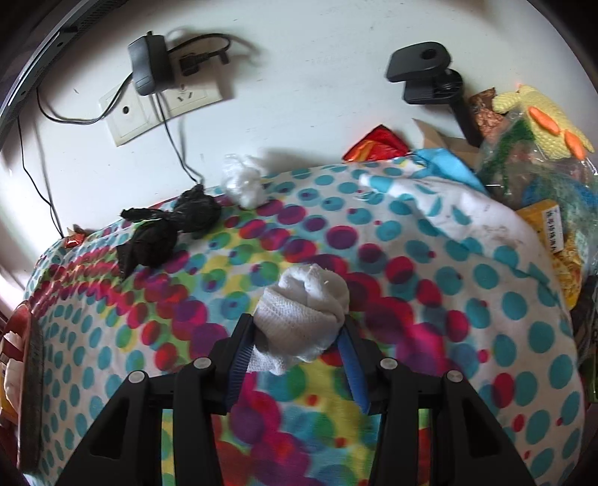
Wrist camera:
Of the point at (x=123, y=257) and the point at (x=160, y=119), the one sitting further away is the point at (x=160, y=119).
The distance from the camera to the point at (x=350, y=248) is 7 in.
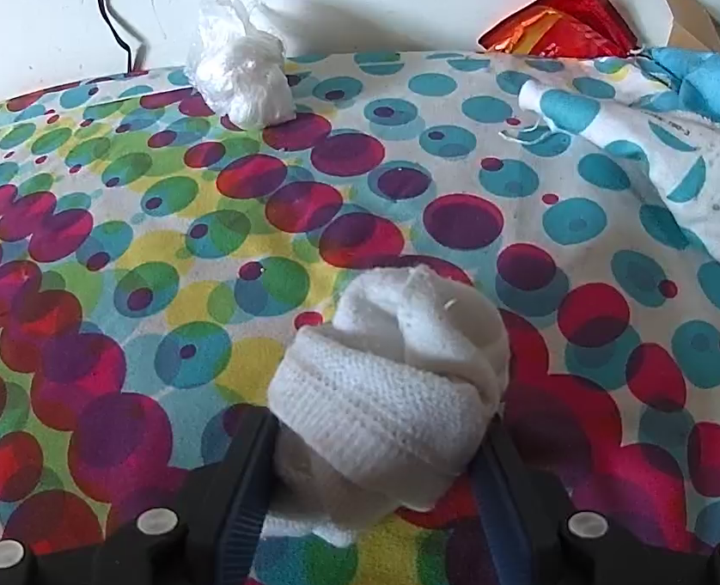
Of the point at (x=84, y=410) and the point at (x=229, y=534), the one sitting further away is the point at (x=84, y=410).
The distance from the camera to the point at (x=549, y=539) is 3 in.
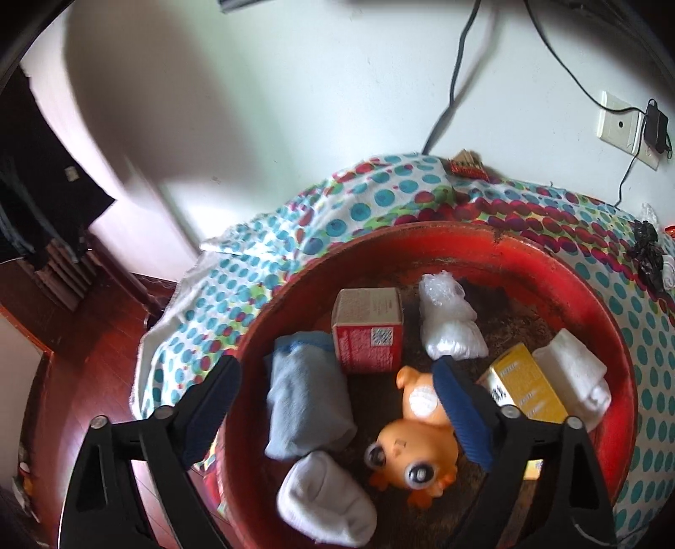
Of the point at (x=404, y=104) and the point at (x=233, y=488), the one sitting further away is the point at (x=404, y=104).
The distance from the camera to the point at (x=407, y=477) is 4 in.
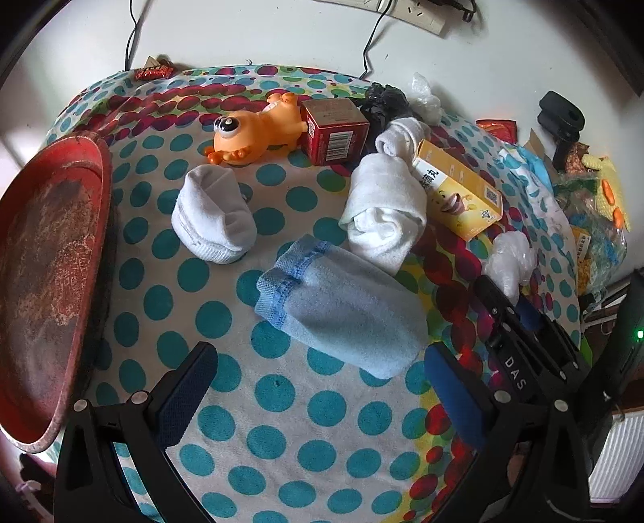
Of the point at (x=351, y=279) and the point at (x=523, y=237), the one sitting further away is the point at (x=523, y=237).
The distance from the camera to the point at (x=287, y=81) is 10 in.
